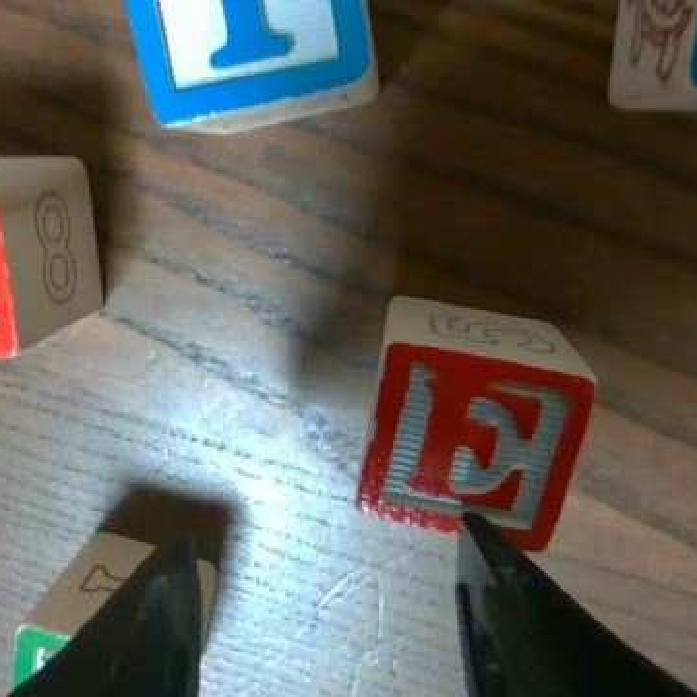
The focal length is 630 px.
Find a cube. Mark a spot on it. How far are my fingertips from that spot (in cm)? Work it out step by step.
Where the fingertips would meet: pixel (307, 576), depth ~ 9.5 cm
Cube: pixel (484, 380), depth ~ 8.9 cm
Ahead = object depth - fingertip depth = 8.9 - 9.5 = -0.6 cm
Right of the fingertips ~ 2.5 cm
Down from the fingertips ~ -3.0 cm
Total distance = sqrt(ahead**2 + right**2 + down**2) = sqrt((-0.6)**2 + 2.5**2 + (-3.0)**2) = 4.0 cm
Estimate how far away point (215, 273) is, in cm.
12.0
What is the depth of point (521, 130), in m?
0.106
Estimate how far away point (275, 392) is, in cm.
12.5
